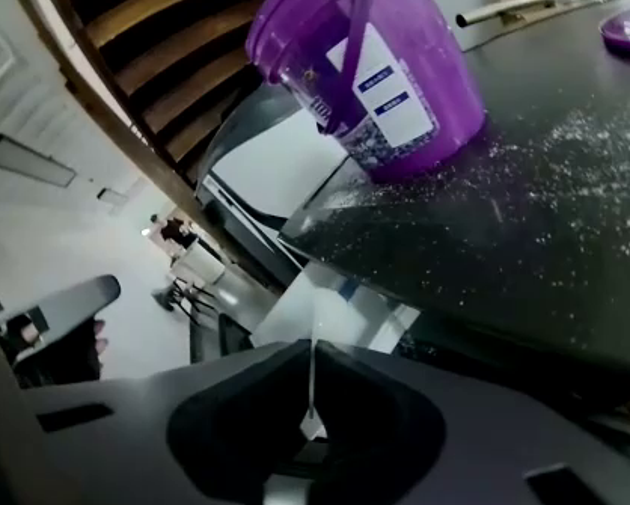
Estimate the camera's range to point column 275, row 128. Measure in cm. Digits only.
42.8

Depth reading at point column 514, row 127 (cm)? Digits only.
11.4

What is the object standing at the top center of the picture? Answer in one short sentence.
It is a purple plastic bucket with a white label.

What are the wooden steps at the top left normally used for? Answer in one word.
Climbing

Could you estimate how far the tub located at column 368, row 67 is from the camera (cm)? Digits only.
11.3

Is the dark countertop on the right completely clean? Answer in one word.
No

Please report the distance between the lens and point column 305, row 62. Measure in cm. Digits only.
12.3

